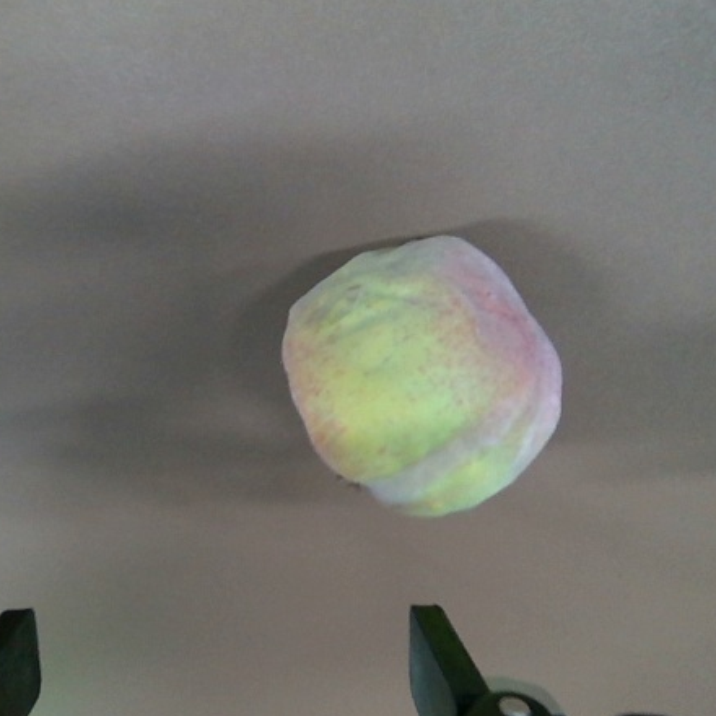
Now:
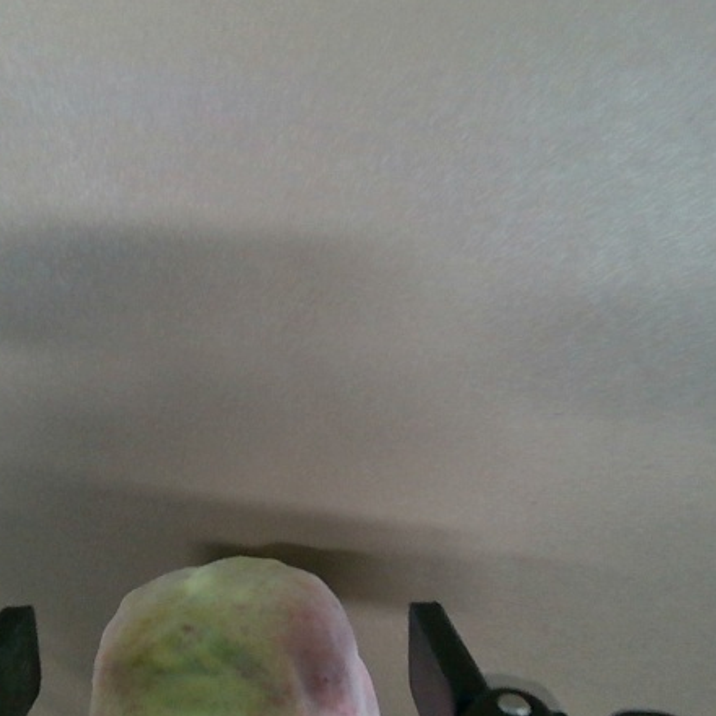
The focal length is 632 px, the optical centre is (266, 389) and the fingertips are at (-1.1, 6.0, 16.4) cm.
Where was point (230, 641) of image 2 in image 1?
[393, 283]
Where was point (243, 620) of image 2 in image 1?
[400, 268]
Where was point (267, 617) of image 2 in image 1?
[421, 260]
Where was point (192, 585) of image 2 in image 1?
[348, 263]
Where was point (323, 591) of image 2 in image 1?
[467, 243]
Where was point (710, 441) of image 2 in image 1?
out of view
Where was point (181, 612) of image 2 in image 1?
[344, 283]
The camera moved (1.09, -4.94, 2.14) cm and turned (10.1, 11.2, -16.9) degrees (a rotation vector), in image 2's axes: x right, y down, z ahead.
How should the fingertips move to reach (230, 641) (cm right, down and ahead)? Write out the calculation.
Same point in image 1: (393, 283)
Lens distortion: small
Corrected for the turn = (393, 283) rotated by (-10.1, -11.2, 16.9) degrees = (277, 417)
Parallax in y = 417 − 641 = -224 px
Pixels from centre = 417 − 389 = 28 px
Depth = (focal length × move down − pixels from centre × move ahead) / parallax = (632 × (-4.94) − 28 × 2.14) / (-224) = (-3122.08 − 59.92) / (-224) = -3182 / (-224) = 14.2 cm
Right of the camera = (x − centre x) × depth / focal length = (230 − 266) × 14.2 / 632 = -0.8 cm
Down from the camera = (y − centre y) × depth / focal length = (641 − 389) × 14.2 / 632 = 5.7 cm
From the fingertips = (right, down, depth) − fingertips = (-0.8, 5.7, 14.2) − (-1.1, 6.0, 16.4) = (0.3, -0.3, -2.2) cm
If I closed now, would that point be between the fingertips? yes
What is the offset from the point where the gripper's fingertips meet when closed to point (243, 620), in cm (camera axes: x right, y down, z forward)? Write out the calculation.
Same point in image 1: (400, 268)
Lens distortion: small
Corrected for the turn = (400, 268) rotated by (-10.1, -11.2, 16.9) degrees = (287, 406)
Parallax in y = 406 − 620 = -214 px
Pixels from centre = 406 − 389 = 17 px
Depth = (focal length × move down − pixels from centre × move ahead) / parallax = (632 × (-4.94) − 17 × 2.14) / (-214) = (-3122.08 − 36.38) / (-214) = -3158.46 / (-214) = 14.8 cm
Right of the camera = (x − centre x) × depth / focal length = (243 − 266) × 14.8 / 632 = -0.5 cm
Down from the camera = (y − centre y) × depth / focal length = (620 − 389) × 14.8 / 632 = 5.4 cm
From the fingertips = (right, down, depth) − fingertips = (-0.5, 5.4, 14.8) − (-1.1, 6.0, 16.4) = (0.6, -0.6, -1.6) cm
If I closed now, would that point be between the fingertips? yes
